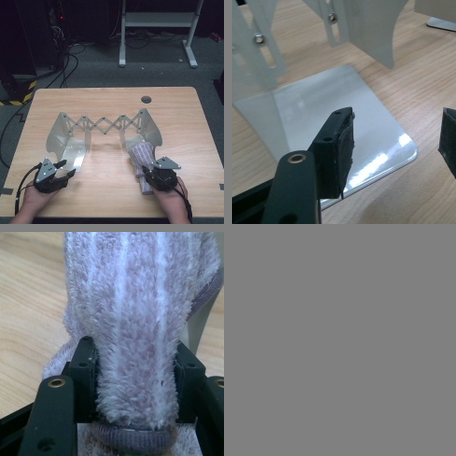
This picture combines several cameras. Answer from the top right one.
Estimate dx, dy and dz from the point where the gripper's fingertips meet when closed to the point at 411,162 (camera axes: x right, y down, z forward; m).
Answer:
(0.019, 0.028, 0.025)

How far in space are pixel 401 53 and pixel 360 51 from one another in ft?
0.164

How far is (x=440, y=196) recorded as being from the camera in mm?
117

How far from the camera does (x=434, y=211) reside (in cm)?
11.2

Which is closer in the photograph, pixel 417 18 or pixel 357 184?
pixel 357 184

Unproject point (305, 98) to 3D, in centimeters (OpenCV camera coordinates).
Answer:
(-3.6, -1.3, 20.2)

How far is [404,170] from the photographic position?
133 mm

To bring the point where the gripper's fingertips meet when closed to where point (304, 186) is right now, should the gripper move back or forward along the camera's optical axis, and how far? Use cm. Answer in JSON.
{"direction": "back", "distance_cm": 5.2}

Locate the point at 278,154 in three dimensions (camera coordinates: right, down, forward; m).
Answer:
(-0.045, 0.030, 0.152)

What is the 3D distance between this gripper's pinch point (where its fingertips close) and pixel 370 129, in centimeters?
5.4

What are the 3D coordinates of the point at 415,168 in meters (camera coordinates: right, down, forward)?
(0.049, 0.039, 0.132)

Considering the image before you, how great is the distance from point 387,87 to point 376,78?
19 mm

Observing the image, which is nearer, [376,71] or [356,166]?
[356,166]

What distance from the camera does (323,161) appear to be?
7.5 centimetres

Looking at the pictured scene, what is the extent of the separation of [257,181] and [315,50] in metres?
0.174

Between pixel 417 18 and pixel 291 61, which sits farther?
pixel 417 18

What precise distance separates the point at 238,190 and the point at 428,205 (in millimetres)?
122

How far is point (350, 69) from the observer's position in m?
0.225

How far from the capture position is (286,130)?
0.582 feet

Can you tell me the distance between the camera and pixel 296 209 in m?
0.051

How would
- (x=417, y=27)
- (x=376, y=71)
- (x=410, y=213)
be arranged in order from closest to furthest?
(x=410, y=213)
(x=376, y=71)
(x=417, y=27)

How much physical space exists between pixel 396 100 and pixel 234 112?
149 mm

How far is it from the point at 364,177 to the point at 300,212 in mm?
91

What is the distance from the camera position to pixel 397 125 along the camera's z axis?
0.527 ft

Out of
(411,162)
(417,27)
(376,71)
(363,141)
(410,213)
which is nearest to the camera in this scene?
(410,213)

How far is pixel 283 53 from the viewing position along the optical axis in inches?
10.65

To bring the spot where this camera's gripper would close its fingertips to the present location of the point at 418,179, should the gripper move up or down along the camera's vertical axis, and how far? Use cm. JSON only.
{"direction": "down", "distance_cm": 3.7}
